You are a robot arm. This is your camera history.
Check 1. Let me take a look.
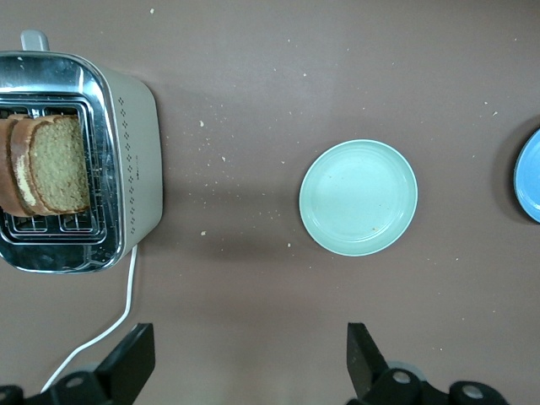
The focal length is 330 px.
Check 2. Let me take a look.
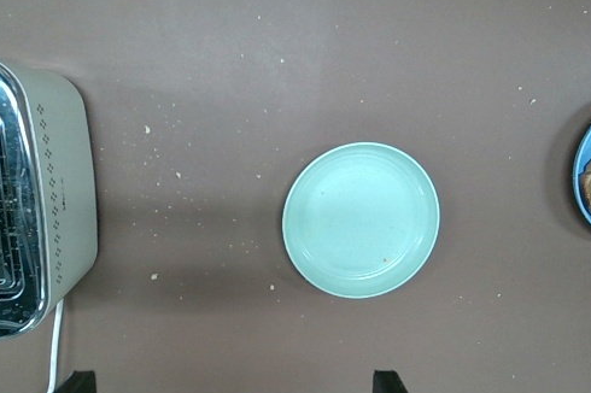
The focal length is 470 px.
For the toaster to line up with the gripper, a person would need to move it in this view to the right.
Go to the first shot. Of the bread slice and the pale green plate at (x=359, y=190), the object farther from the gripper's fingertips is the pale green plate.
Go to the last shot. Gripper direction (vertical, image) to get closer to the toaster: up.
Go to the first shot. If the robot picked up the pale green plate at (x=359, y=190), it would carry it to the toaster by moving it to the left in the frame.
